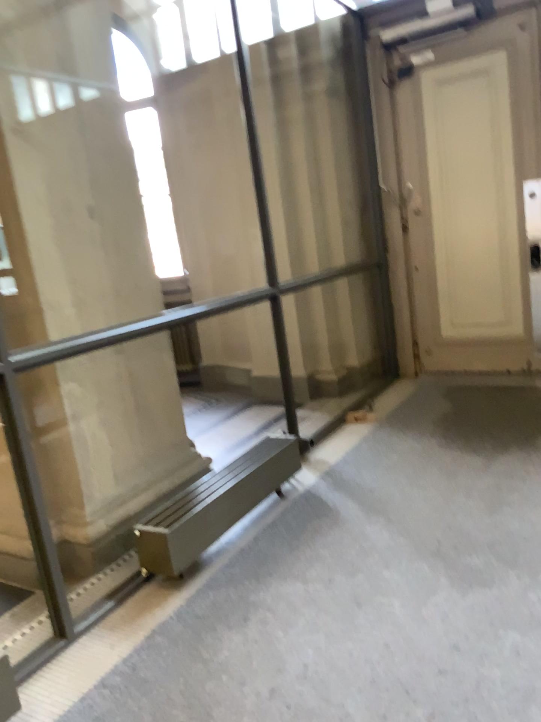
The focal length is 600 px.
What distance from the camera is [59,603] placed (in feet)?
7.72

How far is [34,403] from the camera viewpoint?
112 inches

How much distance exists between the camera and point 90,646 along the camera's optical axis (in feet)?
7.62

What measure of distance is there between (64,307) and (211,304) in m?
0.78

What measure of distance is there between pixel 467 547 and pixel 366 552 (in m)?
0.44

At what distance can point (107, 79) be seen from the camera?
125 inches

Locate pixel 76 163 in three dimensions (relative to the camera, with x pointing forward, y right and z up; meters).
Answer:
(2.96, -0.97, 0.97)

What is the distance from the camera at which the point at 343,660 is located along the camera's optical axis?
2053 millimetres

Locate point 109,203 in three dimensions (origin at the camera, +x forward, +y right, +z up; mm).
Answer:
(3158, -855, 823)

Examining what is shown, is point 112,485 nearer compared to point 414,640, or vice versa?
point 414,640

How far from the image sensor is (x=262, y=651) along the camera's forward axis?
7.04 feet

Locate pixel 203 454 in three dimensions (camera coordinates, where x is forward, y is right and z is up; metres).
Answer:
(4.26, -0.49, -0.68)

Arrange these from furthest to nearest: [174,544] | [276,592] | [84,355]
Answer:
[84,355]
[174,544]
[276,592]

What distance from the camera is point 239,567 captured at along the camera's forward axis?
272 centimetres

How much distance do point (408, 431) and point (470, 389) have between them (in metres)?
1.07

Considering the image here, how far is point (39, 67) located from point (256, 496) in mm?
2348

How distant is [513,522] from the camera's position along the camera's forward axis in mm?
2781

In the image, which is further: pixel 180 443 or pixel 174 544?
pixel 180 443

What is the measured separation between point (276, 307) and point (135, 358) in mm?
1008

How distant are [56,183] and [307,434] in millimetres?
2415

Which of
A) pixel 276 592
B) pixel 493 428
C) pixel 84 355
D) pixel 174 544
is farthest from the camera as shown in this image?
pixel 493 428

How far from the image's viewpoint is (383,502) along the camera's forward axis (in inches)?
124

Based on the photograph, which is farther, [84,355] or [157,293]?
[157,293]
